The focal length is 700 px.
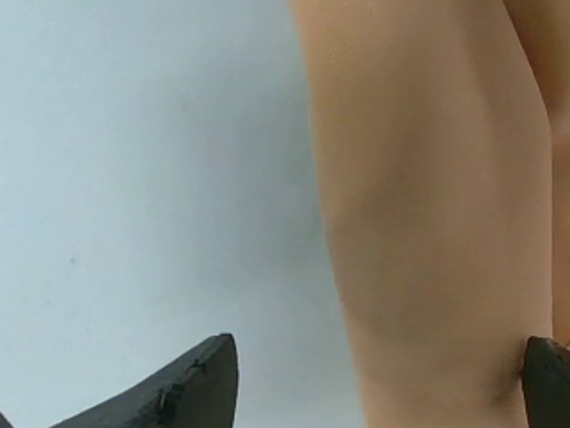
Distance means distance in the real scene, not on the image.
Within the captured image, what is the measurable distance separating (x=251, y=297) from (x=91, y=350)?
45 millimetres

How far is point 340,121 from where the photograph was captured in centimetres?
13.4

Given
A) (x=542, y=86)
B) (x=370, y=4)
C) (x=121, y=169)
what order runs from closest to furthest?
(x=370, y=4) < (x=542, y=86) < (x=121, y=169)

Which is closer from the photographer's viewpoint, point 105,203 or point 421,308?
point 421,308

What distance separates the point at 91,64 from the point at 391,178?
7.9cm

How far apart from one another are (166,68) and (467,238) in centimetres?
8.2

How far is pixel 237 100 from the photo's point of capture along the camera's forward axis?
0.556 feet

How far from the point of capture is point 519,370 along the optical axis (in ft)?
0.468

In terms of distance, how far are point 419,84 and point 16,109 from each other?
0.323 feet

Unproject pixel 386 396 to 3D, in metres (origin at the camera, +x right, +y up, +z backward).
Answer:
(0.022, -0.040, -0.149)

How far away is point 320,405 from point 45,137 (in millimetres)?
97

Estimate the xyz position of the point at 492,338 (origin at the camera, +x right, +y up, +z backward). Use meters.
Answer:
(0.043, -0.026, -0.140)

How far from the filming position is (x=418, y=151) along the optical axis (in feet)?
0.430

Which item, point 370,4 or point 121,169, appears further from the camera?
point 121,169

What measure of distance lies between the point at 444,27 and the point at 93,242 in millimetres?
102

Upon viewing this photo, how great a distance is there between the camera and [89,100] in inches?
6.80

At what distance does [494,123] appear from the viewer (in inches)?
5.20

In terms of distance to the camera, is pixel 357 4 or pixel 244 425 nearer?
pixel 357 4

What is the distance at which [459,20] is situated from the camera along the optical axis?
0.128 m

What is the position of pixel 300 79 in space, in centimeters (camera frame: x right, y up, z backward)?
(0.4, 3.1, -16.7)

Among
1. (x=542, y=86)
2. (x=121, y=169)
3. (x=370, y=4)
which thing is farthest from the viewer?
(x=121, y=169)

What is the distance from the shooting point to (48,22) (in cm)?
16.9

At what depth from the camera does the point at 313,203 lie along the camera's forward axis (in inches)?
6.84
